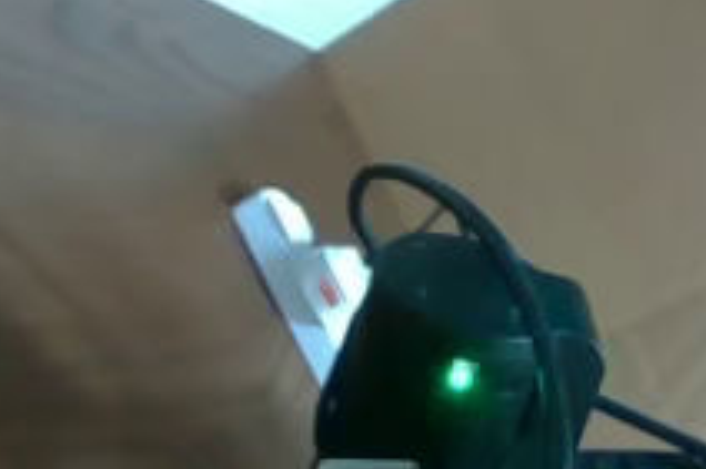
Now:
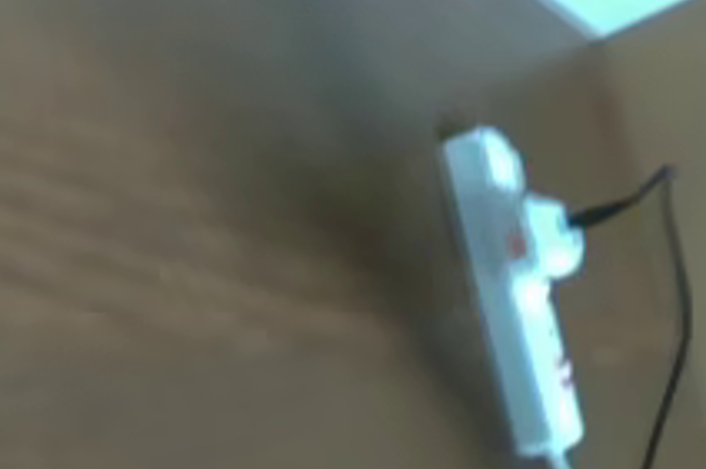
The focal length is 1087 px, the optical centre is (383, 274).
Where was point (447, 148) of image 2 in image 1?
[237, 213]
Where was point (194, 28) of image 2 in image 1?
[6, 178]
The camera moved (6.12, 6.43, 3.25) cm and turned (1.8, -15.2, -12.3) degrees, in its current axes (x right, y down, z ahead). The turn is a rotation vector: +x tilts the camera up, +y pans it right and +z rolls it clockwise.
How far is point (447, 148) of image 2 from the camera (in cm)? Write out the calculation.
Match in image 1: (237, 213)
Lens distortion: small
Without the rotation = (237, 213) rotated by (-1.8, 15.2, 12.3) degrees = (538, 248)
Parallax in y = 248 - 148 = 100 px
Pixels from centre = 248 - 274 = -26 px
Depth = (focal length * move down - pixels from centre * move ahead) / parallax = (1087 * 6.43 - (-26) * 3.25) / 100 = (6989.41 - (-84.5)) / 100 = 7073.91 / 100 = 70.7 cm
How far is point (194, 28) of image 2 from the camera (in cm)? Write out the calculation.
Match in image 1: (6, 178)
Lens distortion: small
Without the rotation = (6, 178) rotated by (-1.8, 15.2, 12.3) degrees = (330, 172)
Parallax in y = 172 - 28 = 144 px
Pixels from centre = 172 - 274 = -102 px
Depth = (focal length * move down - pixels from centre * move ahead) / parallax = (1087 * 6.43 - (-102) * 3.25) / 144 = (6989.41 - (-331.5)) / 144 = 7320.91 / 144 = 50.8 cm
